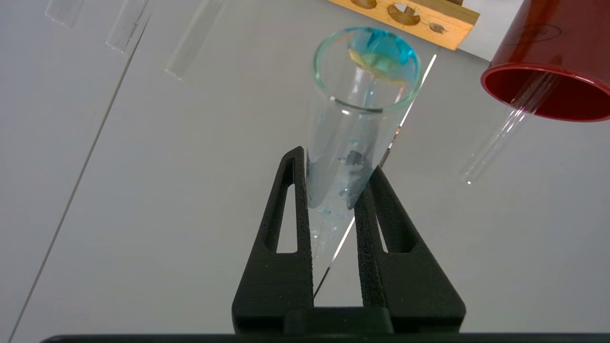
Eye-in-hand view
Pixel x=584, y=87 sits 22.2cm from the camera.
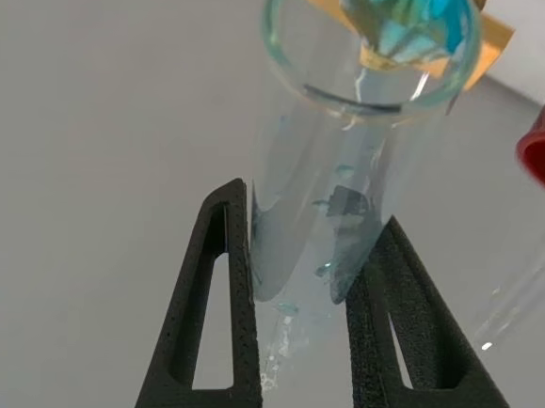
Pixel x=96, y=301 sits 40.2cm from the camera.
